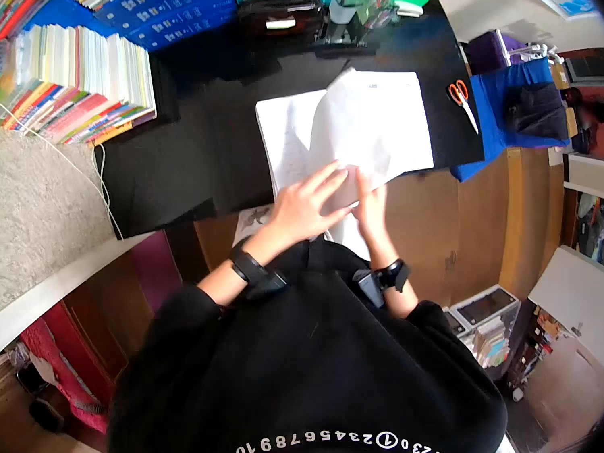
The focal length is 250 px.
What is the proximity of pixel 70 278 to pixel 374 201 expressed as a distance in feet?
2.498

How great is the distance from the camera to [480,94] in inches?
33.76

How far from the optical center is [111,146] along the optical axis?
648 mm

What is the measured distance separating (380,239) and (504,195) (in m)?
1.818

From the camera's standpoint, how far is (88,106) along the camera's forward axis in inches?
14.34

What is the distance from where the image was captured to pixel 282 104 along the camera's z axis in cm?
54.5

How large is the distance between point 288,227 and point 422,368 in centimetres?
27.3

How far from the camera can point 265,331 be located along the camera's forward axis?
0.289 m

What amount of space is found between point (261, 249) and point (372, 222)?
0.177 m

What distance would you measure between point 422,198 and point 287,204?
5.134ft

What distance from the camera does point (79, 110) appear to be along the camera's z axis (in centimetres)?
35.6

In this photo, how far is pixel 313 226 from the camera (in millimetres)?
381

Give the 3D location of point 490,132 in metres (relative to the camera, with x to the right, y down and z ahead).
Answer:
(0.969, -0.457, 0.914)

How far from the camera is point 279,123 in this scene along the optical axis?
55.9 centimetres

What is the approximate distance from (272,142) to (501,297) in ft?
7.617

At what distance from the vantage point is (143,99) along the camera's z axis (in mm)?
499

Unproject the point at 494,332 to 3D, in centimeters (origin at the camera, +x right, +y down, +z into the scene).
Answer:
(143.8, 78.3, 128.1)

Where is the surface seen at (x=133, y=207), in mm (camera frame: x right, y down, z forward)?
(-651, -69, 799)
